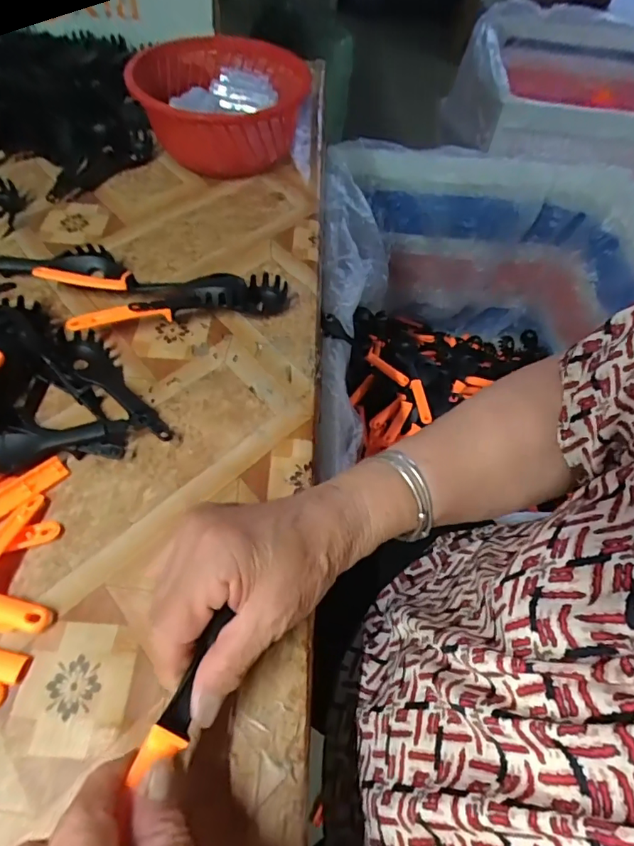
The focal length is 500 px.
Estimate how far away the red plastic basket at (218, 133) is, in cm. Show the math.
Edge pixels: (124, 81), (312, 81)
True span ~ 20.4 cm
Span in pixels = 312 - 124 = 188 px
Distance = focal length * true span / span in pixels = 500 * 20.4 / 188 = 54.3 cm
